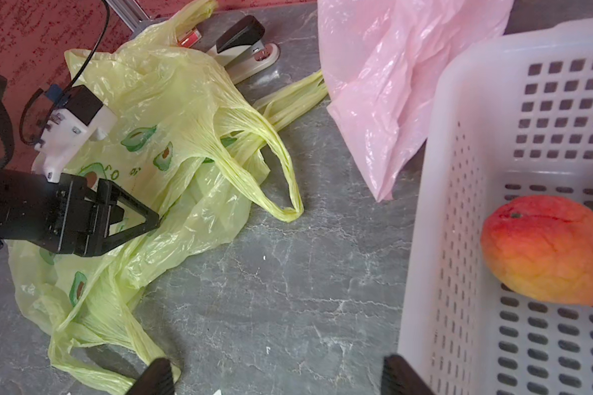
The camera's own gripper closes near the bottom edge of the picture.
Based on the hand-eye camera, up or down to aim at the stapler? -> Up
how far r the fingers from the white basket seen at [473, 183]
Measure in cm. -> 21.4cm
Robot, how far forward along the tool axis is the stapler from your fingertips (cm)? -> 42.2cm
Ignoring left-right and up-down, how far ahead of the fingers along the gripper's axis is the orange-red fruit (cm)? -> 9.3cm
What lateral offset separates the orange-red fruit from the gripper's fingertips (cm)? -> Right 15.4cm
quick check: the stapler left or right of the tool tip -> Left
